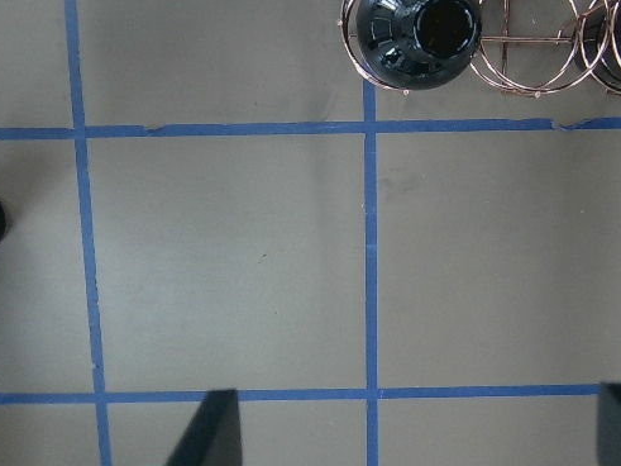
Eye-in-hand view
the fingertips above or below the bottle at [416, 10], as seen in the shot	below
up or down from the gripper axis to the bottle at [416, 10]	up
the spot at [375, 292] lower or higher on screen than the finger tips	higher
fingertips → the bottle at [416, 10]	149 millimeters
